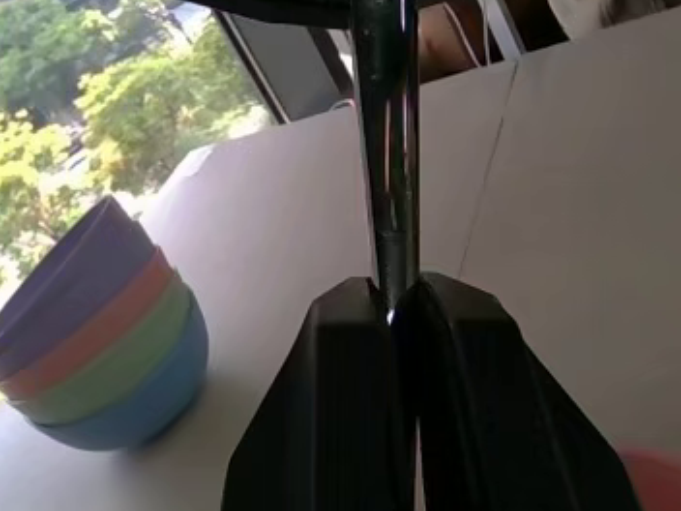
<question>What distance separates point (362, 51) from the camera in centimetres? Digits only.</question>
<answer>9.9</answer>
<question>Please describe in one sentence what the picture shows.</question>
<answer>A dark gripper holds a shiny metallic object above a white table, with a stack of colourful bowls on the left and green trees visible through a window.</answer>
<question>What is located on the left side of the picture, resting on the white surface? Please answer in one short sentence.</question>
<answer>It is a stack of bowls in purple, orange, green and blue.</answer>
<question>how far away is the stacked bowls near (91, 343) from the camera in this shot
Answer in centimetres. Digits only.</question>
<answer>43.6</answer>
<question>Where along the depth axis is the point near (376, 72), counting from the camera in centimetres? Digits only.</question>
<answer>9.8</answer>
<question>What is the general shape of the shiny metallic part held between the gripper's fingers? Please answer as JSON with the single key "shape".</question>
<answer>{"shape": "long and narrow"}</answer>
